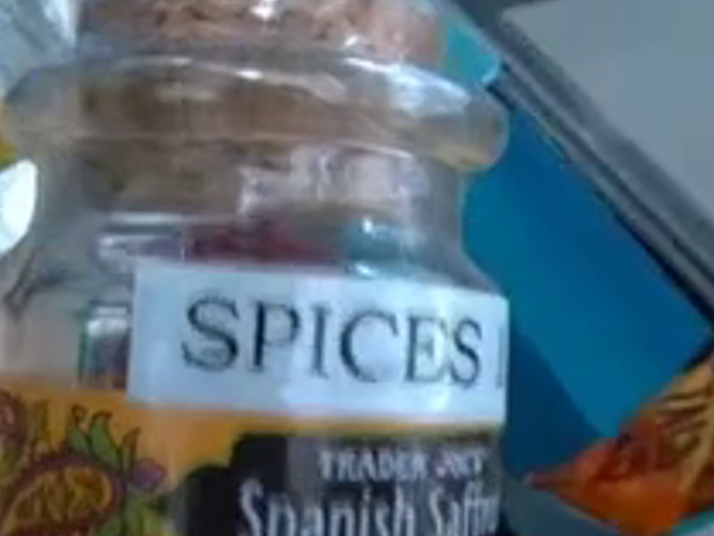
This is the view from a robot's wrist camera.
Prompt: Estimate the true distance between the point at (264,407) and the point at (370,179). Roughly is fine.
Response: 0.02 m

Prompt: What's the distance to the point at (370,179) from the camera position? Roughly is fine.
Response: 0.08 m

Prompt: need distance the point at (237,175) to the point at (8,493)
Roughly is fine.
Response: 0.03 m

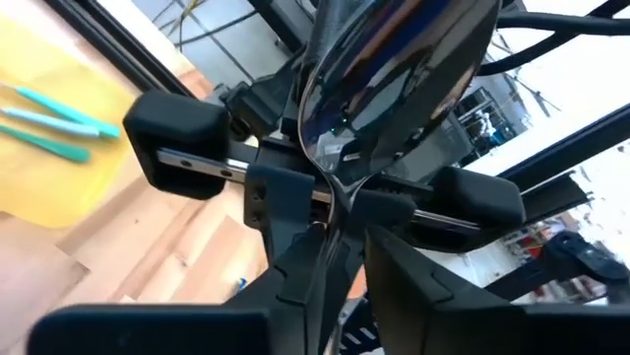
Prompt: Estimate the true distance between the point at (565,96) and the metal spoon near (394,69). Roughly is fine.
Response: 4.65 m

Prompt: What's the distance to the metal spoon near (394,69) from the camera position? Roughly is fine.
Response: 0.10 m

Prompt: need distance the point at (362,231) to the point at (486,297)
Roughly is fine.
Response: 0.08 m

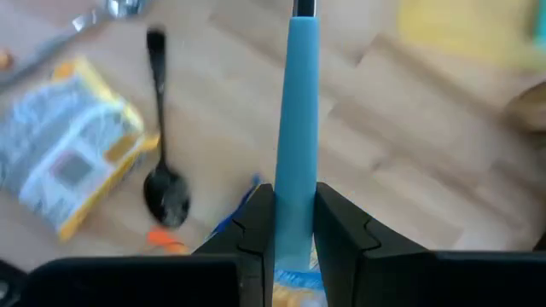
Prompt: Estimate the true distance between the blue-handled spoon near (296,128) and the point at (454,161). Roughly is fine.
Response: 0.28 m

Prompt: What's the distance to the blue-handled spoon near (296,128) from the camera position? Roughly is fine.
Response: 0.10 m

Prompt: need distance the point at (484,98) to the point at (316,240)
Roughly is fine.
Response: 0.30 m

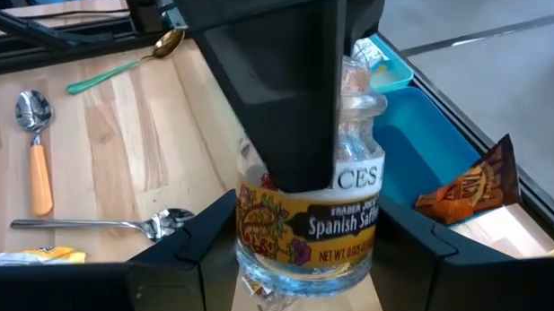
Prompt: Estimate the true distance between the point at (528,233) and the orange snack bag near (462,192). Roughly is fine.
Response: 0.14 m

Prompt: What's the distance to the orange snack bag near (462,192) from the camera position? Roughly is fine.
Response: 0.31 m

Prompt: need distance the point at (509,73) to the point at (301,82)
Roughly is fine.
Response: 2.51 m

